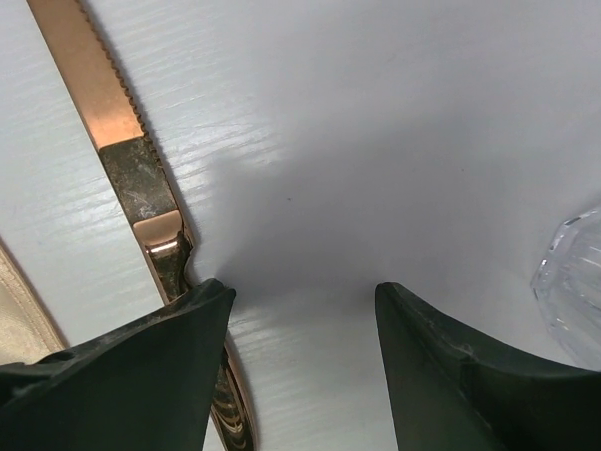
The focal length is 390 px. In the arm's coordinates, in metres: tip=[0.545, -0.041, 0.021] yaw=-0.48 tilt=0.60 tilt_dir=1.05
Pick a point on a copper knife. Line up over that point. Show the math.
Copper knife: at (102, 97)
Where the gripper would land: (300, 283)
Gap right in the picture ≈ -0.063 m
Gap up in the picture ≈ 0.067 m
Picture right, in the arm's axes = (cos(yaw), sin(yaw)) = (cos(-0.48), sin(-0.48)) = (0.887, -0.462)
Picture up, in the arm's axes = (-sin(yaw), cos(yaw)) = (0.462, 0.887)
Move = gap right * picture right + gap up * picture up = -0.063 * (0.887, -0.462) + 0.067 * (0.462, 0.887) = (-0.025, 0.089) m
Target = tip + move = (0.545, -0.041) + (-0.025, 0.089) = (0.520, 0.048) m
Distance to move = sqrt((-0.025)^2 + 0.089^2) = 0.092 m
Lined up before the move (within 0.02 m)? 0.092 >= 0.02, so no
